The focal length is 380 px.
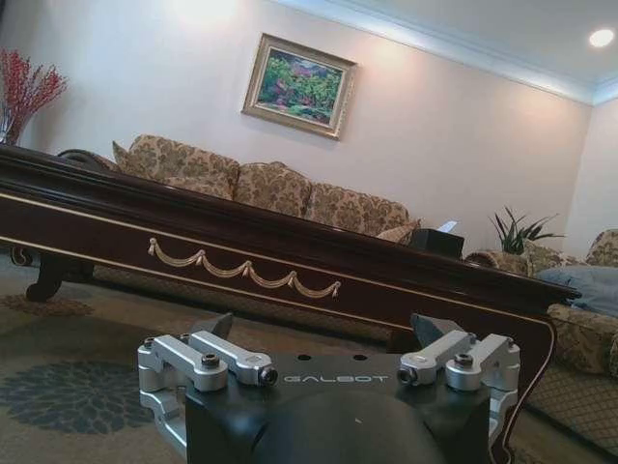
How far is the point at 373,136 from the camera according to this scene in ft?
10.558

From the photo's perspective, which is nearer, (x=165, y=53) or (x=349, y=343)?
(x=349, y=343)

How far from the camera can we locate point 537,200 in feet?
11.256

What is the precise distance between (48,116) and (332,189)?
222.4 cm

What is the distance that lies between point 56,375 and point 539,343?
4.155 feet

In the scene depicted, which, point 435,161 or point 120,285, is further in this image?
point 435,161

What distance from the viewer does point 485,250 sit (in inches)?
80.80

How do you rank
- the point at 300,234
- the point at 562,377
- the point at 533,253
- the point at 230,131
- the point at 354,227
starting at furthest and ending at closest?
the point at 230,131, the point at 354,227, the point at 533,253, the point at 562,377, the point at 300,234

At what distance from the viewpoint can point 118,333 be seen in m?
1.362

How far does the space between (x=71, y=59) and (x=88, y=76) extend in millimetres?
173

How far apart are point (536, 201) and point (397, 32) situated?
1.966 m

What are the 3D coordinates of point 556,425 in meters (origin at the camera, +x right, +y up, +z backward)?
(0.968, -0.739, -1.450)

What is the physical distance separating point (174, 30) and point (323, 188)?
1737 millimetres

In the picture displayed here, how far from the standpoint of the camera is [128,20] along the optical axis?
114.99 inches

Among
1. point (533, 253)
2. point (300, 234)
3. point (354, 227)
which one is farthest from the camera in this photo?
point (354, 227)

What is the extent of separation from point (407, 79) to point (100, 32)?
98.97 inches

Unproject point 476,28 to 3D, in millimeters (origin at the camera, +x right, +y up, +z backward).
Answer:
(1440, 1751, -3172)

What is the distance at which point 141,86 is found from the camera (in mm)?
2934

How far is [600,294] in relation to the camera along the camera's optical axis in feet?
4.950

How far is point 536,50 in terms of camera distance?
3267 millimetres

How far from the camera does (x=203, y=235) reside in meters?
0.889

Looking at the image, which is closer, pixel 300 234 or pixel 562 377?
pixel 300 234

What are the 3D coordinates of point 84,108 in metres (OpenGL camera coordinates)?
(-1.705, 0.970, -2.866)
